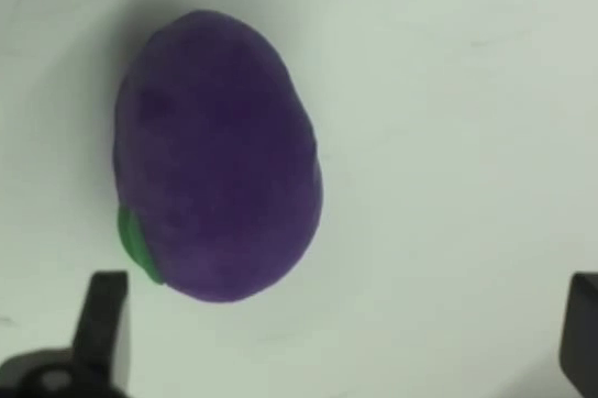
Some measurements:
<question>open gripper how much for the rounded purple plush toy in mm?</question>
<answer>My estimate is 58 millimetres.</answer>
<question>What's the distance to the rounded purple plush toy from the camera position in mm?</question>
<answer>Around 216 millimetres.</answer>
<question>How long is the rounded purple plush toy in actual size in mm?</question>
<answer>85 millimetres, roughly.</answer>
